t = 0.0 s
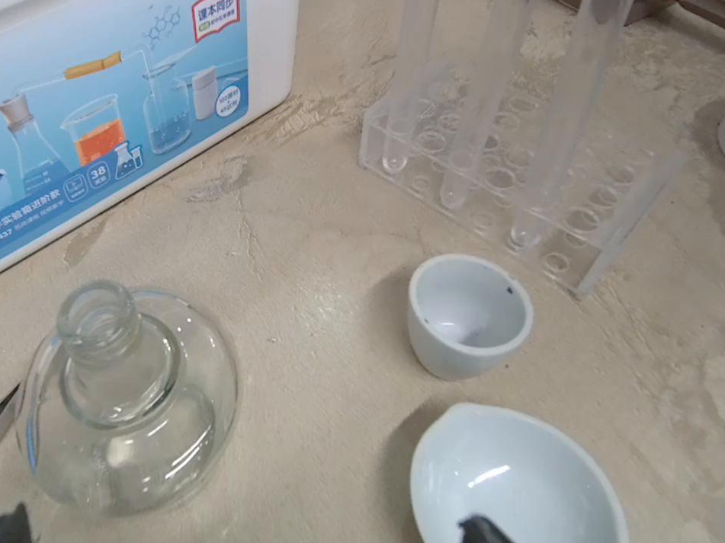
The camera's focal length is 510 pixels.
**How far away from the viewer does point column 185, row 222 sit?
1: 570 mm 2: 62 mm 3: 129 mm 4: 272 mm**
4

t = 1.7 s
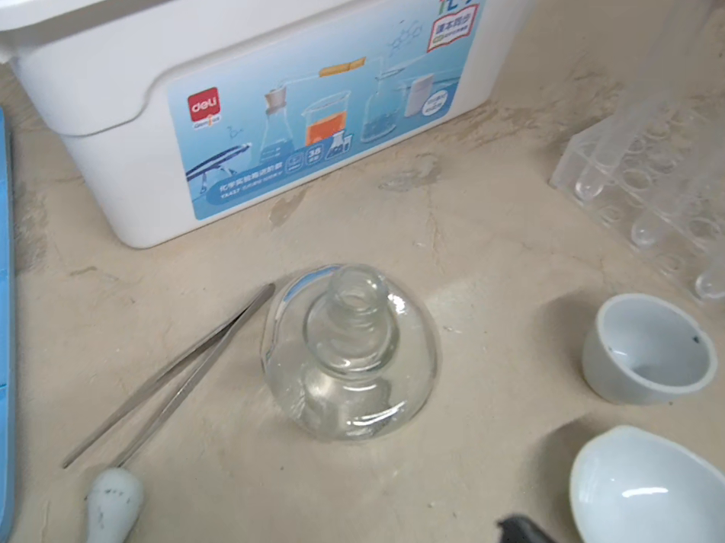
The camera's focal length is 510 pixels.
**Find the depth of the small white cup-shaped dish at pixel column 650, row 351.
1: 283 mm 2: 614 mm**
1

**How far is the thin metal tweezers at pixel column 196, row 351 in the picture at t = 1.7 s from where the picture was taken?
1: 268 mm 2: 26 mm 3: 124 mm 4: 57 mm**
1

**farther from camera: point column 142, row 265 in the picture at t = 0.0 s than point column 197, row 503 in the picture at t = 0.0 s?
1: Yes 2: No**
1

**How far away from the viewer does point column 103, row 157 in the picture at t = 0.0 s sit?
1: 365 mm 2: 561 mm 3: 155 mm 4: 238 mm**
4

